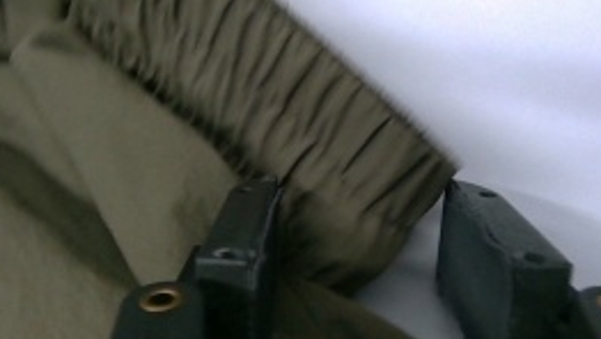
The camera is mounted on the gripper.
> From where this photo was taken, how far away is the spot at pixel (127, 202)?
11.4 cm
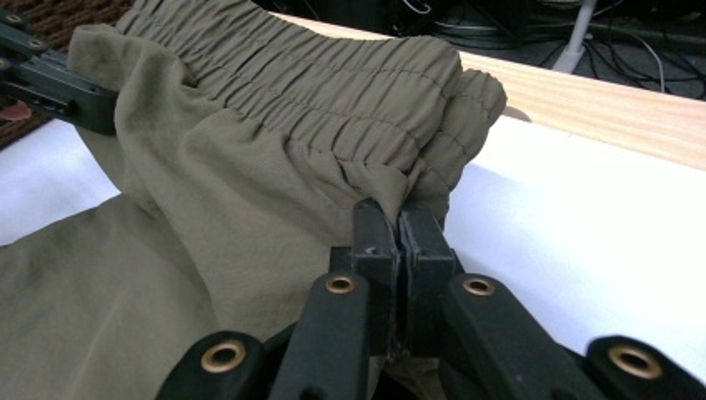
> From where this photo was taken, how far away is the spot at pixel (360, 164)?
11.9 cm
